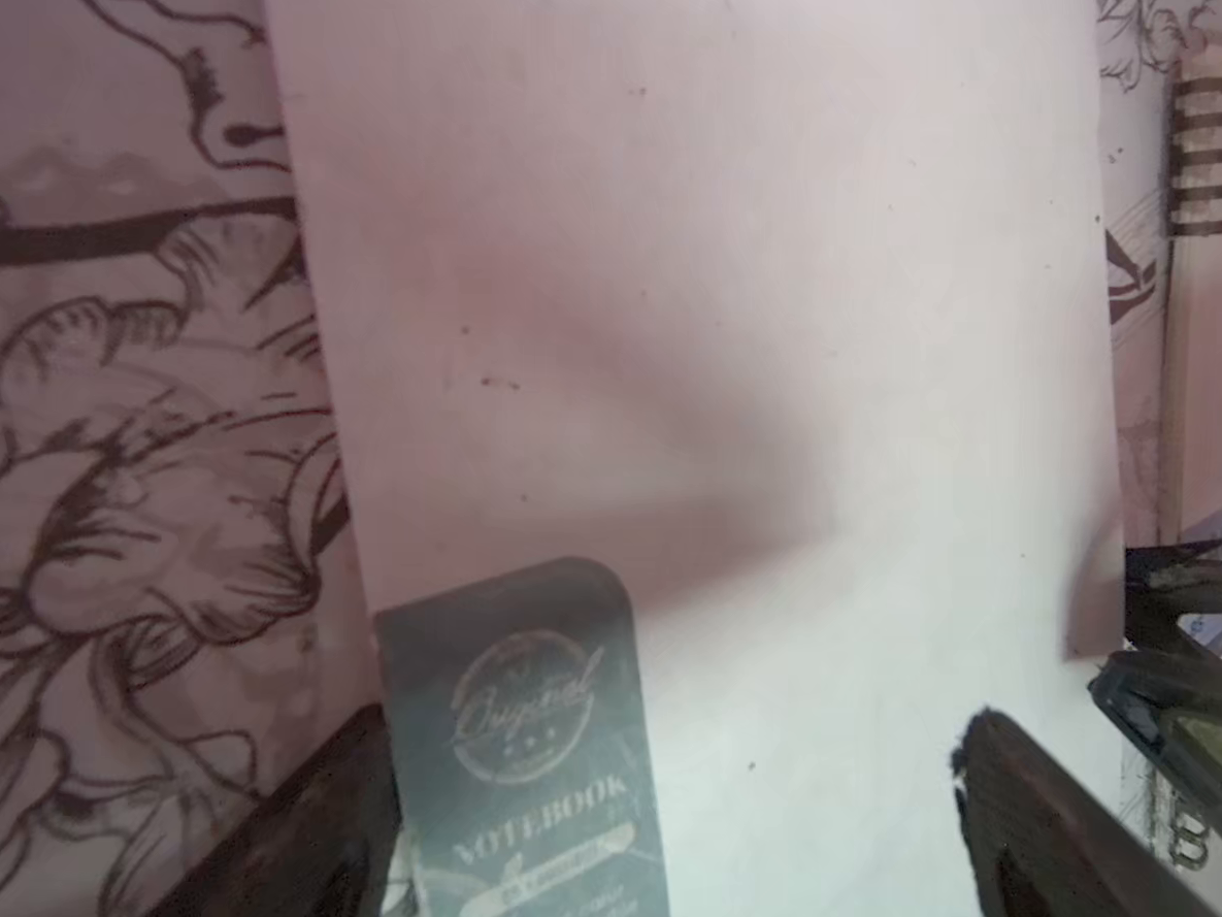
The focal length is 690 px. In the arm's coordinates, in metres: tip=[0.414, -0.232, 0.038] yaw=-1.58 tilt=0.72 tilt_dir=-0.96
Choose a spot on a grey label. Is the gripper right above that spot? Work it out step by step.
Grey label: pixel (523, 768)
Spot straight below the gripper: (627, 694)
Gap right in the image ≈ -0.017 m
Gap up in the image ≈ -0.005 m
Image right, in the arm's axes = (cos(yaw), sin(yaw)) = (cos(-1.58), sin(-1.58)) = (-0.009, -1.000)
Image up, in the arm's axes = (-sin(yaw), cos(yaw)) = (1.000, -0.009)
Move = gap right × image right + gap up × image up = -0.017 × (-0.009, -1.000) + (-0.005) × (1.000, -0.009) = (-0.005, 0.017) m
Target = tip + move = (0.414, -0.232) + (-0.005, 0.017) = (0.409, -0.215) m
Length of the move = √((-0.005)² + 0.017²) = 0.018 m
Lined up (within 0.02 m)? 0.018 < 0.02, so yes
